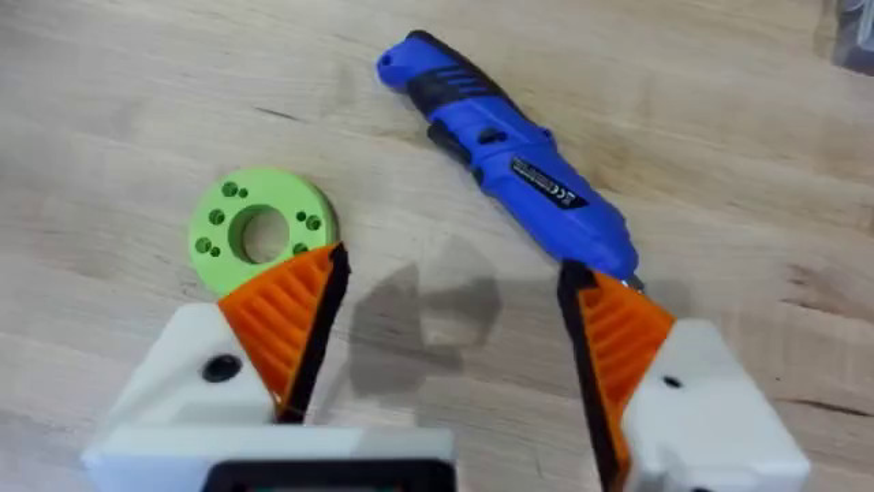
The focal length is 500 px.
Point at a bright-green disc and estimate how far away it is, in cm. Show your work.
Position in the image: (256, 190)
Endpoints: (190, 252), (318, 190)
Size in pixels = √((318 − 190)² + (252 − 190)²) = 142 px
True size ≈ 8.7 cm
Depth = focal length × true size / size in pixels = 500 × 8.7 / 142 = 30.6 cm
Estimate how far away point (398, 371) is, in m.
0.315
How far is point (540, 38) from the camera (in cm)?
34.9
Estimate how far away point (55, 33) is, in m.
0.351
